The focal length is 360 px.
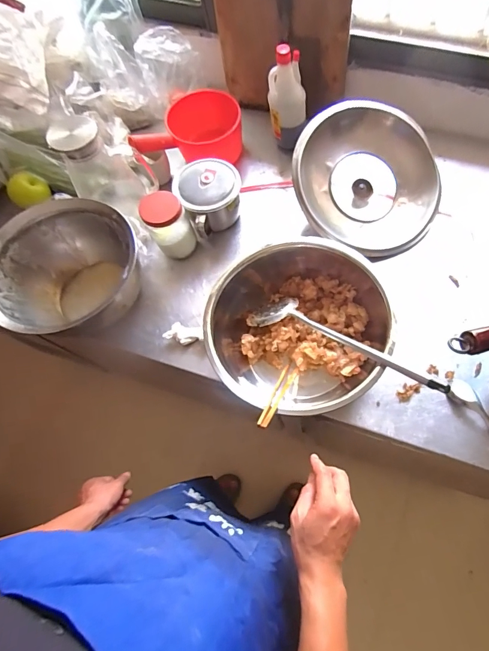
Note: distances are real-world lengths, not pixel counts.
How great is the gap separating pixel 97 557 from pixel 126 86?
1.040 m

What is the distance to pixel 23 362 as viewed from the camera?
1946 mm

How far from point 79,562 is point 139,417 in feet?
4.903

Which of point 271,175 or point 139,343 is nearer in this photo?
point 139,343

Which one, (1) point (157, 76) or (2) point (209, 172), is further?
(1) point (157, 76)

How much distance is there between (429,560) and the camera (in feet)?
4.181

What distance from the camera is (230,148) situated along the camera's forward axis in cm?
91.2

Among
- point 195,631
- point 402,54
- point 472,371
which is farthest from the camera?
point 402,54

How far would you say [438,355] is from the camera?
0.671m

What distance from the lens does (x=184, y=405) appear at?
1709mm

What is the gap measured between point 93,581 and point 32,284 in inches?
27.13

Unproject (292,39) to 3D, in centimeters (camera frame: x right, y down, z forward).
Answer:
(12.6, -65.2, 83.3)

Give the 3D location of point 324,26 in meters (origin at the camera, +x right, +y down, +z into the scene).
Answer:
(0.191, -0.660, 0.794)

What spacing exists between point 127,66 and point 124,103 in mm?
104

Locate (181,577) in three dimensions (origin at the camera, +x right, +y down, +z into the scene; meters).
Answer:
(-0.053, 0.242, 0.354)

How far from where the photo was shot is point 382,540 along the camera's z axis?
4.563ft

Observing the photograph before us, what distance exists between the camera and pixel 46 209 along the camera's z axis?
0.800m

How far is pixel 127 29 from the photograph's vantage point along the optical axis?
1.011 meters

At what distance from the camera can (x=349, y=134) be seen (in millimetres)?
782

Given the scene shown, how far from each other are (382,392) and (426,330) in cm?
16.9

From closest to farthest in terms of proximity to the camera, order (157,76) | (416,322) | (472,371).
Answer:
(472,371), (416,322), (157,76)

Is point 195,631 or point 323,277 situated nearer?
point 195,631

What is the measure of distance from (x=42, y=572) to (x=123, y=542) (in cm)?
8.9
